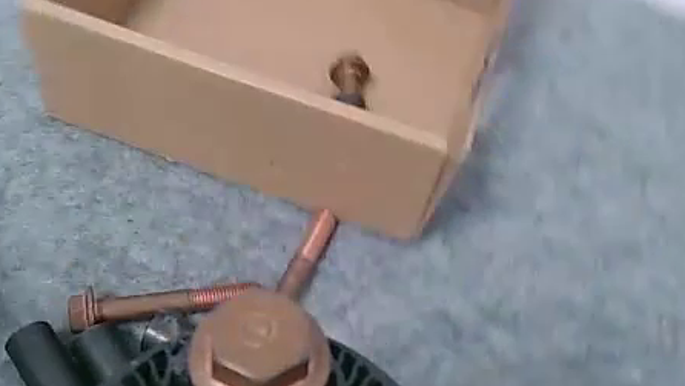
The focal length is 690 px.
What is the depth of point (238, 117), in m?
0.283
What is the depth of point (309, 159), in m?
0.287
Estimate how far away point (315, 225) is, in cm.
30.0
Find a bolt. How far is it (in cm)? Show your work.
Position in the image: (88, 309)
Opposite edges: (69, 313), (241, 283)
Span in pixels = √((241 − 69)² + (313 − 283)²) = 175 px
Actual span ≈ 6.8 cm
Depth = focal length × actual span / span in pixels = 690 × 6.8 / 175 = 26.8 cm
